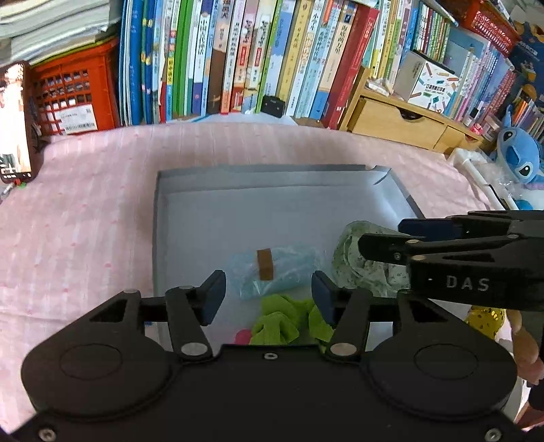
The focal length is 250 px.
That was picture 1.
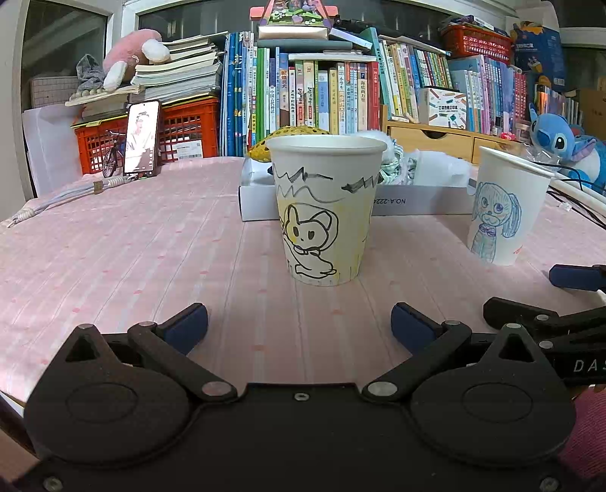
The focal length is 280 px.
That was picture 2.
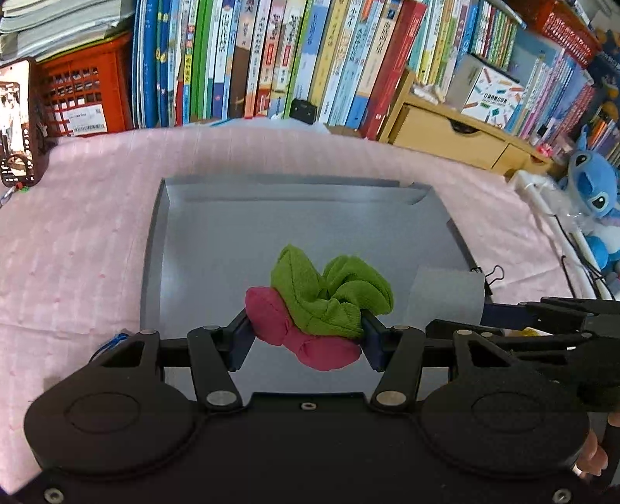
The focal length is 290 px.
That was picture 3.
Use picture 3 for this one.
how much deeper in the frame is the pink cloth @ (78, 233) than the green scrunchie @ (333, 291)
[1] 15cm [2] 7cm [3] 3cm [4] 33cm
[2] 7cm
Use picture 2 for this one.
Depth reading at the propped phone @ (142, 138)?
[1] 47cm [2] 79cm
[1] 47cm
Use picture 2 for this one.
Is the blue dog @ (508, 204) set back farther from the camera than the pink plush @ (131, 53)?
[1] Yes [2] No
[2] No
